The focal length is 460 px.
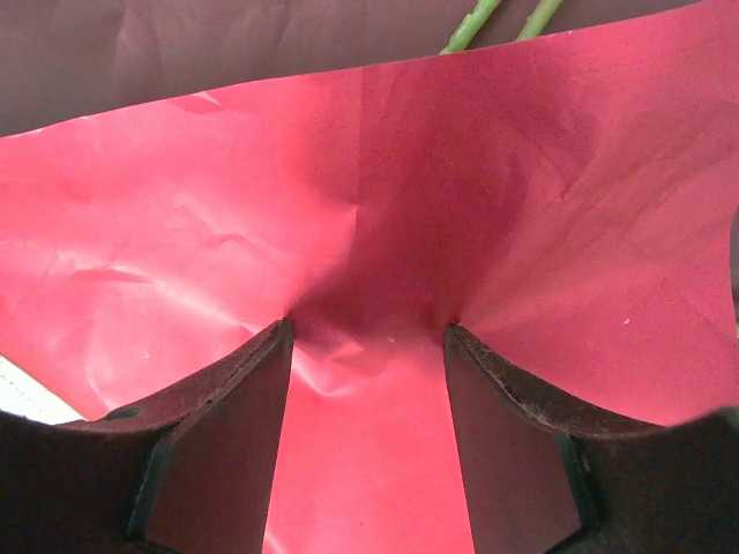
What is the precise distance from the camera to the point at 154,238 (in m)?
0.147

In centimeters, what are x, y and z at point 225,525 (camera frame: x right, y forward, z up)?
(-2.7, 8.5, -4.7)

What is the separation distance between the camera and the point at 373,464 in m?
0.164

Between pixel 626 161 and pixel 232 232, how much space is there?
0.383 feet

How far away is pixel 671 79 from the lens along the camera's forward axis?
11.7cm

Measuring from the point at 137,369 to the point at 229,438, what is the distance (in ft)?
0.319

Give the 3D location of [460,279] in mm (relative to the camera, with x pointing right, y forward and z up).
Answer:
(27, 140, -1)

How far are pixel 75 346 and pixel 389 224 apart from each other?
0.410 feet

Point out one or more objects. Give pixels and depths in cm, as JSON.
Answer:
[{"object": "green stems", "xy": [473, 28], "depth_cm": 12.5}, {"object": "puckered crimson paper", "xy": [520, 231], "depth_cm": 13.2}]

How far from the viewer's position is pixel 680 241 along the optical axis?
0.427ft

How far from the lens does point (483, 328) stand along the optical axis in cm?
14.6

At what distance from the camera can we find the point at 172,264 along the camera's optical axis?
15.0cm

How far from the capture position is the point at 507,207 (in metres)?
0.130

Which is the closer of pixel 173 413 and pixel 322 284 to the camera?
pixel 173 413

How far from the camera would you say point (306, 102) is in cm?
13.0

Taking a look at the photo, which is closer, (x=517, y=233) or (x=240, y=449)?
(x=240, y=449)

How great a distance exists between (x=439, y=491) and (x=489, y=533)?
0.074 meters

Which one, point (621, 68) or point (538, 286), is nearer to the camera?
point (621, 68)
